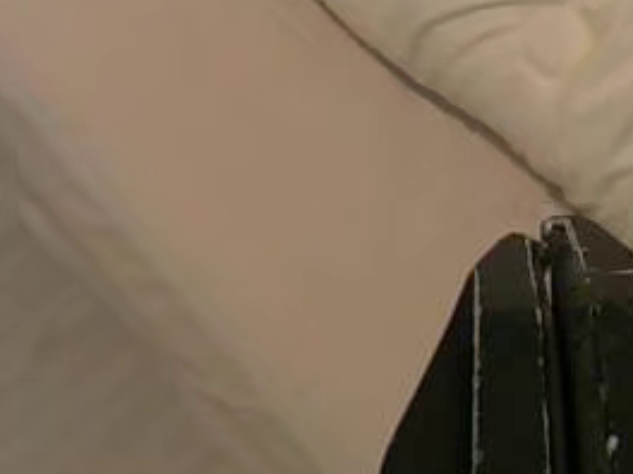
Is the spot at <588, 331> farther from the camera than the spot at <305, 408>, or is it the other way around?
spot at <305, 408>
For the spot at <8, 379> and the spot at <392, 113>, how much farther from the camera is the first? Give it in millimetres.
434
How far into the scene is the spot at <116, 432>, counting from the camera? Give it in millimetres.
929
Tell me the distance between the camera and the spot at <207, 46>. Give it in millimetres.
579
